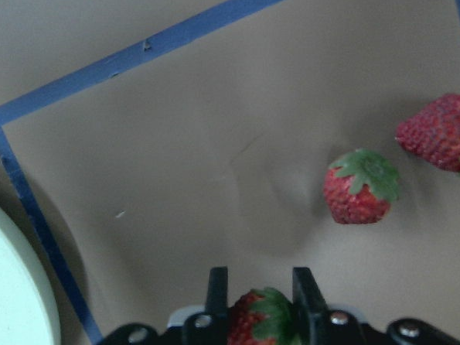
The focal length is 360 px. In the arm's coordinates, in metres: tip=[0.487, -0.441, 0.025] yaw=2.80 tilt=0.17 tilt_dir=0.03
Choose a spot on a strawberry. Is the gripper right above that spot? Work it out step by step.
Strawberry: pixel (442, 134)
Where the gripper would land: (260, 289)
Offset right in the image ≈ 0.070 m
Offset up in the image ≈ 0.069 m
Image right, in the arm's axes = (cos(yaw), sin(yaw)) = (cos(2.80), sin(2.80)) = (-0.942, 0.335)
Image up, in the arm's axes = (-sin(yaw), cos(yaw)) = (-0.335, -0.942)
Move = offset right × image right + offset up × image up = 0.070 × (-0.942, 0.335) + 0.069 × (-0.335, -0.942) = (-0.089, -0.042) m
New position = tip + move = (0.487, -0.441) + (-0.089, -0.042) = (0.398, -0.483) m
Distance to move = √((-0.089)² + (-0.042)²) = 0.098 m
Lined up (within 0.02 m)? 0.098 ≥ 0.02, so no
